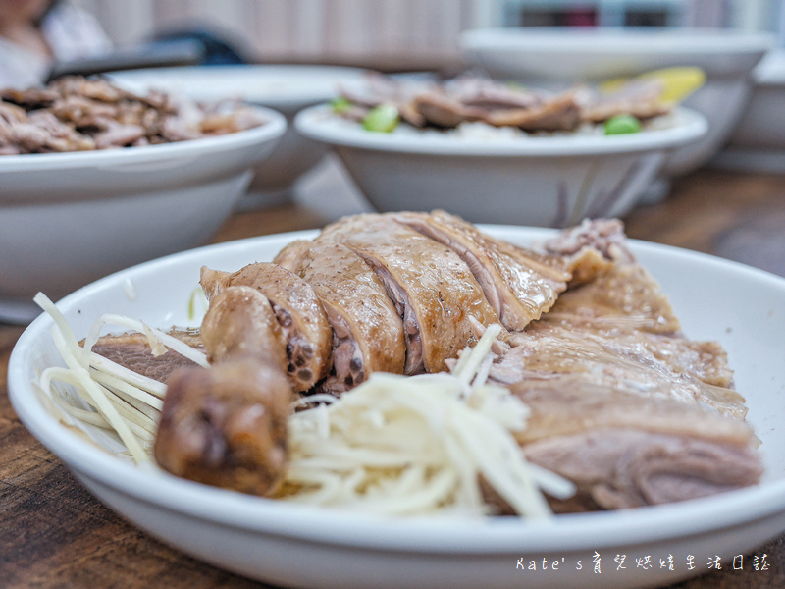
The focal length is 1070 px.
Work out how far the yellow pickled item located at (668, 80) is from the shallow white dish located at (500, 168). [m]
0.166
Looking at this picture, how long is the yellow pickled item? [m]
0.053
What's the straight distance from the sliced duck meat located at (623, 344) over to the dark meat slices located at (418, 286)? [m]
0.066
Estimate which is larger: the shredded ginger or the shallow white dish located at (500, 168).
shallow white dish
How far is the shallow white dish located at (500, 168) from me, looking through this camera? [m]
0.420
